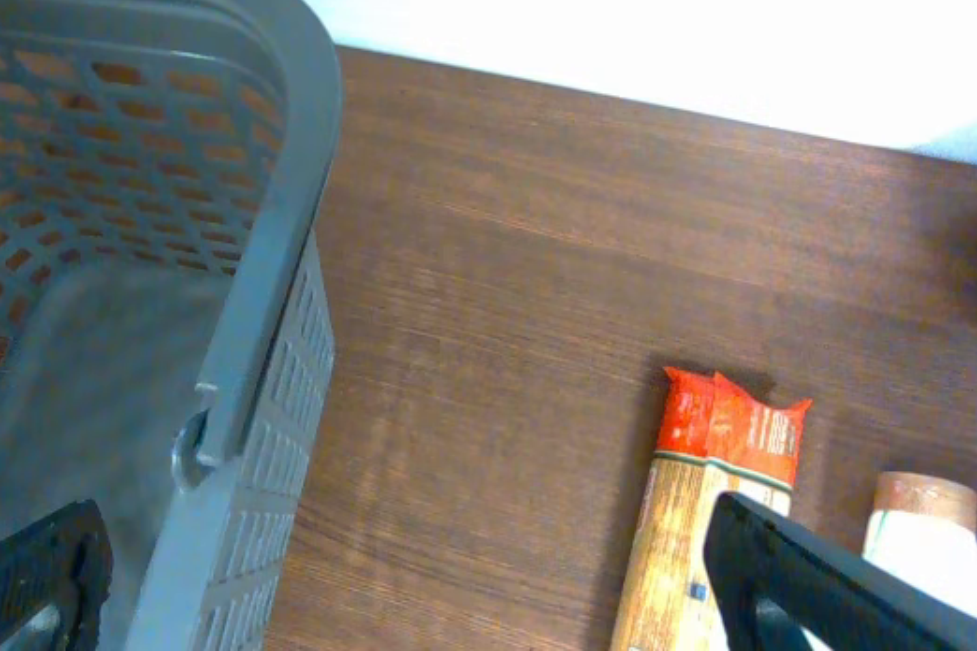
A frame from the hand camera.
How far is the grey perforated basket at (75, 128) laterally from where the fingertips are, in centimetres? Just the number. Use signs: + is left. 17.4
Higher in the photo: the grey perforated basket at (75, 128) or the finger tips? the grey perforated basket at (75, 128)
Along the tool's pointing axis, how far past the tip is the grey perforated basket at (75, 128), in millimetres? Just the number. 251
